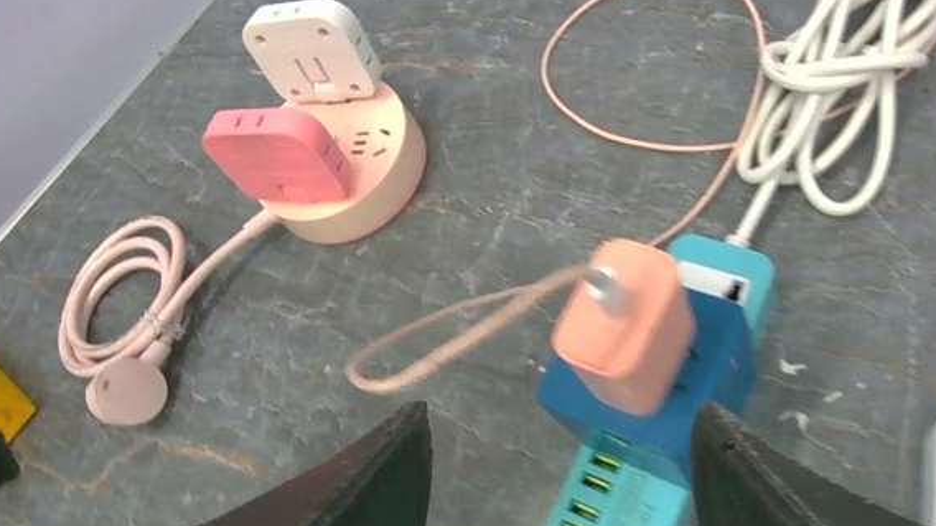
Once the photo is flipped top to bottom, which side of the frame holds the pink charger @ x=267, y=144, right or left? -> Left.
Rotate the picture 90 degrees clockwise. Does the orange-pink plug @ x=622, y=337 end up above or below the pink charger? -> Below.
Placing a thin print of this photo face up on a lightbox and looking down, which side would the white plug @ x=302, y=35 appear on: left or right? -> Left.
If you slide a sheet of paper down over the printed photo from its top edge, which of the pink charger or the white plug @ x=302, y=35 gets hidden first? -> The white plug.
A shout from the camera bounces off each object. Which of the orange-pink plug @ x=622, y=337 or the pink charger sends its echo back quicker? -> The orange-pink plug.
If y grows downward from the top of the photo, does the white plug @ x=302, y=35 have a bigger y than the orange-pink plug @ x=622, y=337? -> No.
